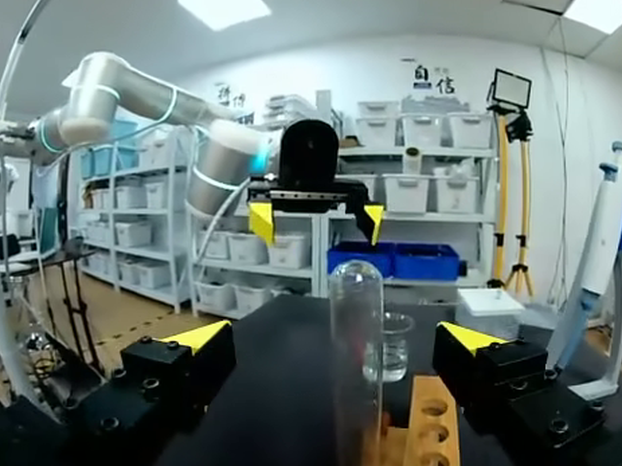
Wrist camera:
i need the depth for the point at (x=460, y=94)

~1.93 metres

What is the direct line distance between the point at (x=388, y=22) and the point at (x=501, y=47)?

~1.09 metres

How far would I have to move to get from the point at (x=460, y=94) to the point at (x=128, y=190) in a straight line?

~3.33 metres

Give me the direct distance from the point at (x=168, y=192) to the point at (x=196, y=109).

~2.04 metres

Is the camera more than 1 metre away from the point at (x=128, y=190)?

Yes

